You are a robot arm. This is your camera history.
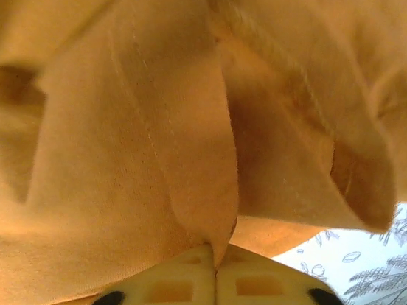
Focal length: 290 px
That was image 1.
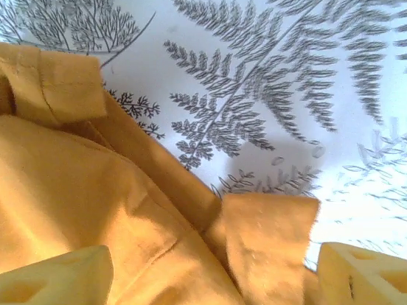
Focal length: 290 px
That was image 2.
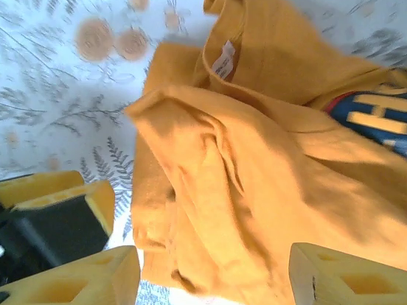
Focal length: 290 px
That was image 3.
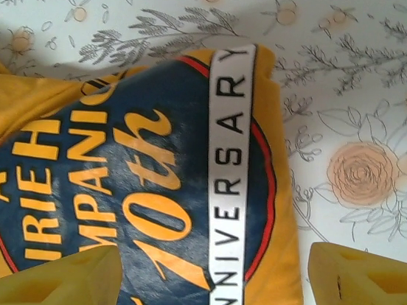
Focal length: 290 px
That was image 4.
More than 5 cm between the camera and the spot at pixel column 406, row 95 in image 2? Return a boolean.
True
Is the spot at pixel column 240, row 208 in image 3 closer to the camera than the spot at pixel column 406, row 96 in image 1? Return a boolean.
False
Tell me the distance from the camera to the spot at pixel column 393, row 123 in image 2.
11.1 cm
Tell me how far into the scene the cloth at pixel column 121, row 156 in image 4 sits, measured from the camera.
13.7 cm
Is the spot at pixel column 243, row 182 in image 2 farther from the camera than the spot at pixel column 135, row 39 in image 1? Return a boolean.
True
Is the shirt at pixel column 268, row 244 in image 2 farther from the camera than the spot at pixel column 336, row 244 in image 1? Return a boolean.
False
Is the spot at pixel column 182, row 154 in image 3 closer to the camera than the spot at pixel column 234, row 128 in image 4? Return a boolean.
False
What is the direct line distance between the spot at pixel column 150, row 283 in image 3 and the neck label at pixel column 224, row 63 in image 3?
21.4 cm
